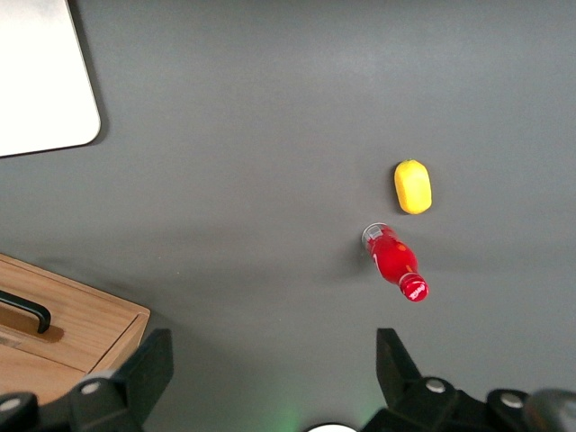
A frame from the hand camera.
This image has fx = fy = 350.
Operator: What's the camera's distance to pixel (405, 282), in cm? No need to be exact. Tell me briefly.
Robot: The z-distance from the camera to pixel (405, 282) is 39 centimetres.
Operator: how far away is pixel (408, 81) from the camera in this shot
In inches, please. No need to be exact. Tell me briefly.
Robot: Along the camera's viewing axis, pixel (408, 81) is 20 inches out.
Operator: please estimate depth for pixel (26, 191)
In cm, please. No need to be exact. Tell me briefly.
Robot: The distance between the lens and pixel (26, 191) is 53 centimetres.
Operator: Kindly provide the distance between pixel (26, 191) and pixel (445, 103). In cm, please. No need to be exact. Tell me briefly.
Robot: The real-world distance between pixel (26, 191) and pixel (445, 103) is approximately 65 centimetres.
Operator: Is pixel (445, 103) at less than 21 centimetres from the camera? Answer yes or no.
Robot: no
